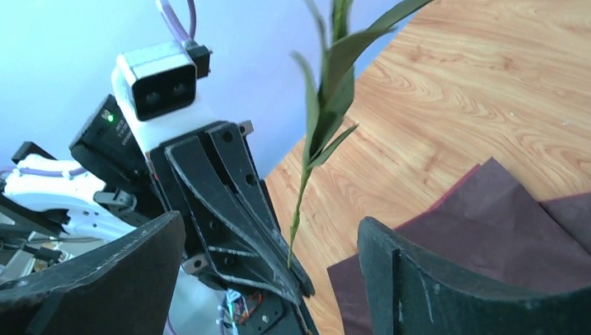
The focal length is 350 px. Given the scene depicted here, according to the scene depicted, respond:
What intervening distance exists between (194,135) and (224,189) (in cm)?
4.2

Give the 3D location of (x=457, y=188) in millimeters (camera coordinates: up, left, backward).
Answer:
(-27, -208, -459)

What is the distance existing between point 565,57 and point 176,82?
50.0cm

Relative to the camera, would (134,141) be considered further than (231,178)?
Yes

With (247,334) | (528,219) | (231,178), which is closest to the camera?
(231,178)

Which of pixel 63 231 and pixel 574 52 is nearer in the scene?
pixel 574 52

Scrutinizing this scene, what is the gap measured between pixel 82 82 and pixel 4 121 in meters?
0.166

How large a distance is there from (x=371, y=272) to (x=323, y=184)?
0.545 metres

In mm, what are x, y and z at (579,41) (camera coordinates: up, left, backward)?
(162, -365, -468)

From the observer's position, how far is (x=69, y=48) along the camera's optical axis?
2.090 feet

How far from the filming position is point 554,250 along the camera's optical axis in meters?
0.341

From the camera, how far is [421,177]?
521mm

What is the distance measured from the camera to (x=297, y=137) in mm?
871

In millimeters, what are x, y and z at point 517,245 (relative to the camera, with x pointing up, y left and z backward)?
(-82, -232, -373)

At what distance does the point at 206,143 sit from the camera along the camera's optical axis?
235mm

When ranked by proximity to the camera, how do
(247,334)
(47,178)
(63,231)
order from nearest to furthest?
(47,178) < (63,231) < (247,334)

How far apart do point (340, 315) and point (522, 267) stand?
0.234m

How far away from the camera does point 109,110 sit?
0.898 ft

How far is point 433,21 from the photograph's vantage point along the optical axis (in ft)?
2.302

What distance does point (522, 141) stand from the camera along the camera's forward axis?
44.6 cm

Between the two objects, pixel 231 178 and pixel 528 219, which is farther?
pixel 528 219

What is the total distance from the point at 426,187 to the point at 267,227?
0.353 meters

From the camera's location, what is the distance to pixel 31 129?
674 mm
